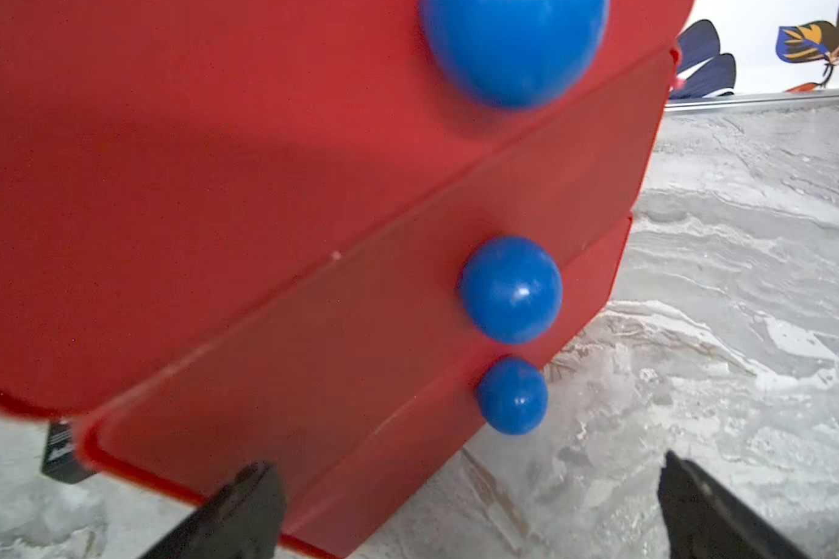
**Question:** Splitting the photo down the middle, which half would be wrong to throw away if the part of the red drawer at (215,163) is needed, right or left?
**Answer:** left

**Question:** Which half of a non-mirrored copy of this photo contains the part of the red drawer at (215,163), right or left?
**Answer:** left

